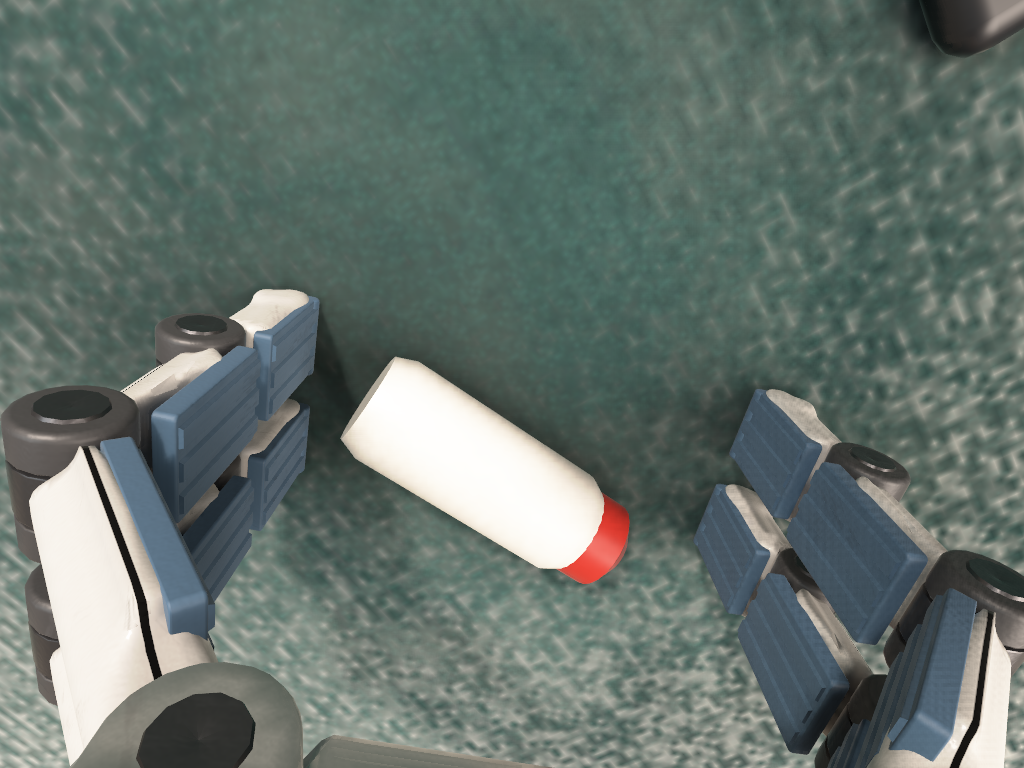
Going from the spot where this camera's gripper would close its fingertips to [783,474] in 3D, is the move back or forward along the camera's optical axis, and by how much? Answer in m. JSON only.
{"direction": "back", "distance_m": 0.019}

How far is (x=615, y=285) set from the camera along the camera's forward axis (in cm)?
13.9

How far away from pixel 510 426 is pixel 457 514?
0.076 feet

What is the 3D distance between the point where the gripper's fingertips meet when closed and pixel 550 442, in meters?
0.010

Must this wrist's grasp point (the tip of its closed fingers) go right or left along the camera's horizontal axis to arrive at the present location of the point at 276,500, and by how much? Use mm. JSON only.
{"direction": "left", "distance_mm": 56}

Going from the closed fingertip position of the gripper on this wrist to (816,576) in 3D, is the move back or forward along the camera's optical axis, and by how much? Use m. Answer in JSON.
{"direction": "back", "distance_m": 0.034}

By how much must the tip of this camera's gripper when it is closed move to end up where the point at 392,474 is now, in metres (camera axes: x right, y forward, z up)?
(-0.029, -0.015, -0.005)

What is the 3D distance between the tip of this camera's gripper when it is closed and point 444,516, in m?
0.035

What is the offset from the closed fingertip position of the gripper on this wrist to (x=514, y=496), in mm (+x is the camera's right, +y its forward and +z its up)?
(-2, -14, -10)

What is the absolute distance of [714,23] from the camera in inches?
4.63

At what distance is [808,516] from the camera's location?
0.119 meters

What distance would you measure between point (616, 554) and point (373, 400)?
67 millimetres

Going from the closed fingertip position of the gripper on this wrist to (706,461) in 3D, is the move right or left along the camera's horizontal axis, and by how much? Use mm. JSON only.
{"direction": "right", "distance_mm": 48}

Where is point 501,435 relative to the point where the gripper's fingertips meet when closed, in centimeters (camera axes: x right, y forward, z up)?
(-0.5, -1.2, 0.3)

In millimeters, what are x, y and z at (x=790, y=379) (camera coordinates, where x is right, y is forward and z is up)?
(67, 148, 1)

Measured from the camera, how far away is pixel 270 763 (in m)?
0.045

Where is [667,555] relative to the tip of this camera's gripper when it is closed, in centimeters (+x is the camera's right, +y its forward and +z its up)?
(4.1, 2.2, -3.3)

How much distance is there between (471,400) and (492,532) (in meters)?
0.030

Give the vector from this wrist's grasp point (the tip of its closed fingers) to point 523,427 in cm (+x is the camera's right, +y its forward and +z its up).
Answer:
(0.0, 0.6, 0.3)

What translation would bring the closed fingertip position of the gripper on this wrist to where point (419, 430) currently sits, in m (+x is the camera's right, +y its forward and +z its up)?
(-0.022, -0.020, 0.005)
